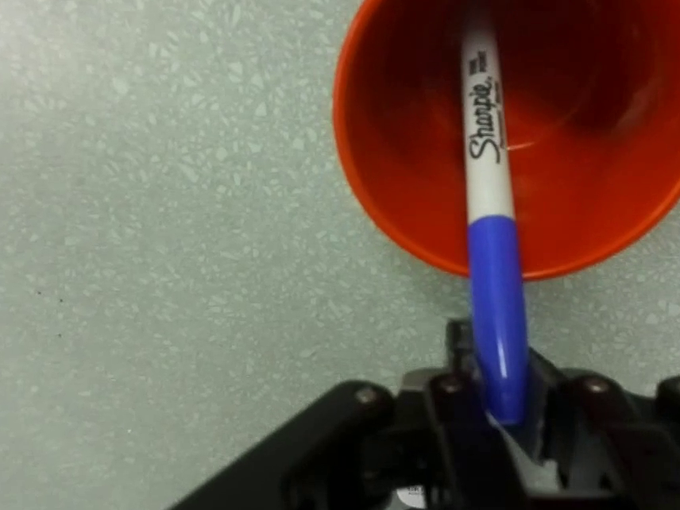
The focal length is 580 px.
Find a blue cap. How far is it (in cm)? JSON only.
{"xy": [500, 316], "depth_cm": 15.0}
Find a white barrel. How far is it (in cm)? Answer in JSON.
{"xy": [485, 141], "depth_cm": 16.8}
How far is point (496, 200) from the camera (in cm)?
16.2
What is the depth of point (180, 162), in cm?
25.8
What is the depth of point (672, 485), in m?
0.088
